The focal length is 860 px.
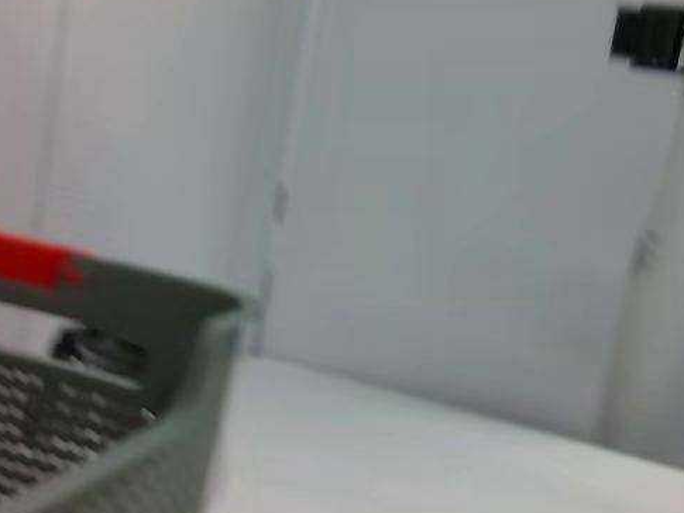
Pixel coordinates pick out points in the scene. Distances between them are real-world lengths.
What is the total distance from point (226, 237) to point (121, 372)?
0.37m

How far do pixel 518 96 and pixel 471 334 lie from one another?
0.847 ft

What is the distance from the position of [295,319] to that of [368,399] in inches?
5.80

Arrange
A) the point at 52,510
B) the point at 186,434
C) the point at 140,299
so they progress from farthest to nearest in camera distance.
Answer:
the point at 140,299 → the point at 186,434 → the point at 52,510

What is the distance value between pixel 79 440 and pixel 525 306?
56.8 centimetres

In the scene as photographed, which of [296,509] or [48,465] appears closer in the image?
[48,465]

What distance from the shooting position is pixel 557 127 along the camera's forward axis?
0.89 m

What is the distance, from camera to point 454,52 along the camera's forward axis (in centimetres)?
91.0

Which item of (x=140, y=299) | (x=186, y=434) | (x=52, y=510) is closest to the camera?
(x=52, y=510)

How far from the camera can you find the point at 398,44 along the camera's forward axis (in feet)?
3.04

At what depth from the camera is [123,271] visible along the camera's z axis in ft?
1.45

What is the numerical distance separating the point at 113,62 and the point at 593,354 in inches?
21.91

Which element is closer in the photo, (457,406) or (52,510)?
(52,510)

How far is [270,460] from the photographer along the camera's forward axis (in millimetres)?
695

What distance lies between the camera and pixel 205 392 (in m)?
0.34

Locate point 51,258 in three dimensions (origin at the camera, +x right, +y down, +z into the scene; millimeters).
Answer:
(-153, 1, 456)

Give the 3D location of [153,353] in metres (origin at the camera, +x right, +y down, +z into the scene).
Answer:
(-0.097, 0.049, 0.440)

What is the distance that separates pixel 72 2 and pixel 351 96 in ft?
1.30

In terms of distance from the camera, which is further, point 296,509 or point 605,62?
point 605,62

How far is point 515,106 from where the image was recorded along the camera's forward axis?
2.940ft

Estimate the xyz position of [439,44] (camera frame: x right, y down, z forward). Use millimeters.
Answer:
(103, -226, 914)

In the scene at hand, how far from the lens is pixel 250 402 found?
0.83m

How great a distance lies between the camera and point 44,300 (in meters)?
0.46
